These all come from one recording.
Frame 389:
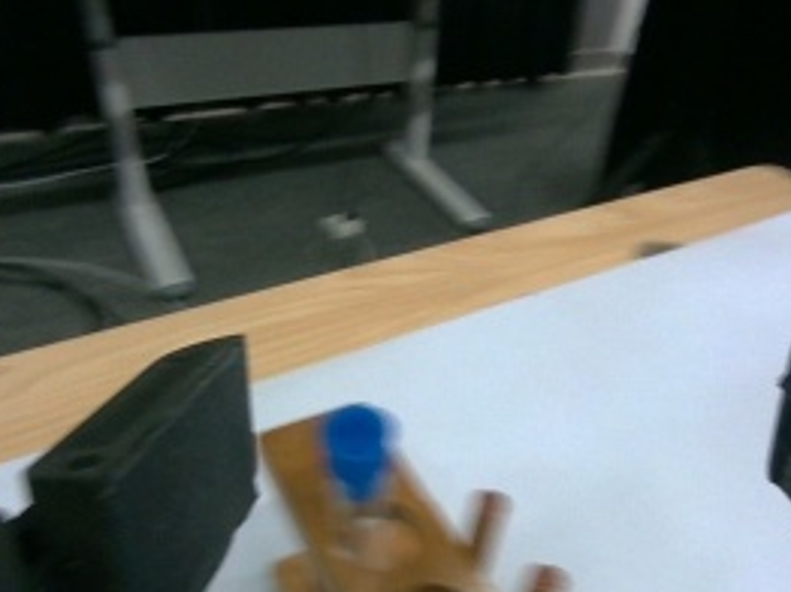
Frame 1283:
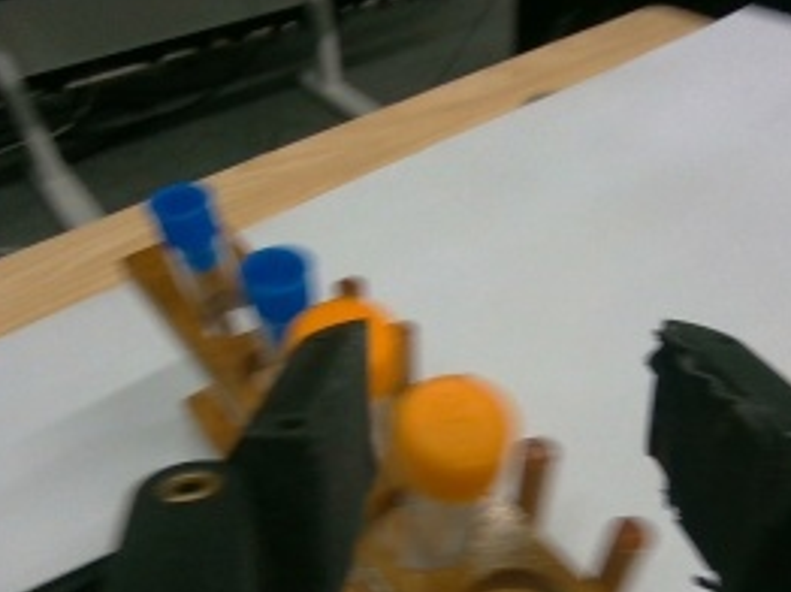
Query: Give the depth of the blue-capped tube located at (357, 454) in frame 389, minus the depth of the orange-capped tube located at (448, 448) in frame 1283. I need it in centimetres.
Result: 3.5 cm
